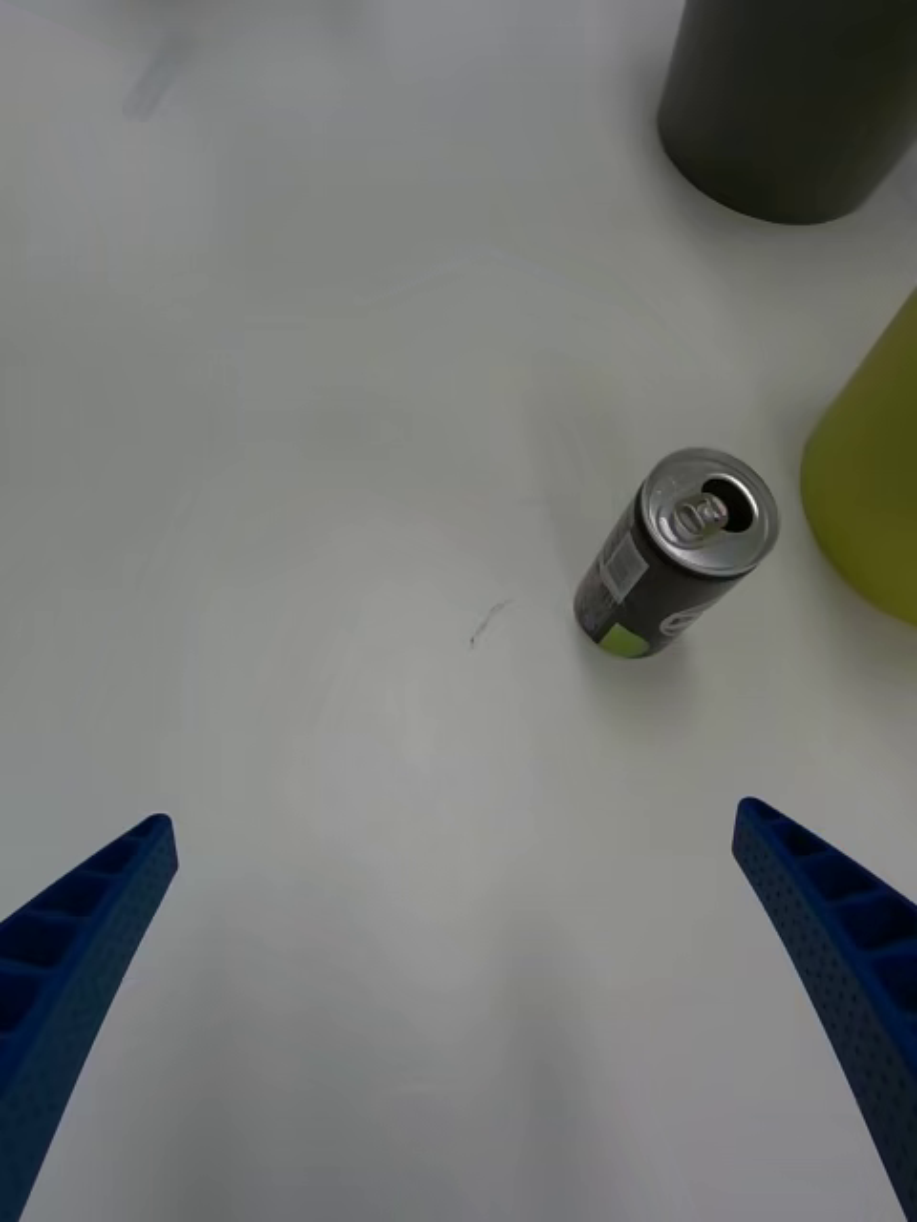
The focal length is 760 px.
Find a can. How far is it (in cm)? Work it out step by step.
Position in the image: (688, 531)
Edge pixels: (623, 515), (721, 594)
Span in the image = √((721 - 623)² + (594 - 515)²) = 126 px
True span ≈ 4.7 cm
Depth = focal length · true span / span in the image = 760 · 4.7 / 126 = 28.3 cm
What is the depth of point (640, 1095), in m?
0.290
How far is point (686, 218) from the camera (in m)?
0.469
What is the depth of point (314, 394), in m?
0.381
